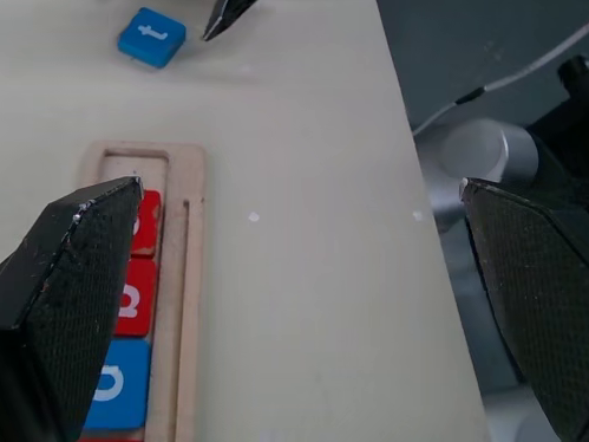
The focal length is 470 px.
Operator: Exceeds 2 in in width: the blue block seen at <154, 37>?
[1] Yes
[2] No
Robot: [2]
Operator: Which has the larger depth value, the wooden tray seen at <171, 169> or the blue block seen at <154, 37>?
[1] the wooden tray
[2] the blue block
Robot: [2]
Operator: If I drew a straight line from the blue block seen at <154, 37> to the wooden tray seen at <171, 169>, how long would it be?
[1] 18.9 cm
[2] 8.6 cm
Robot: [2]
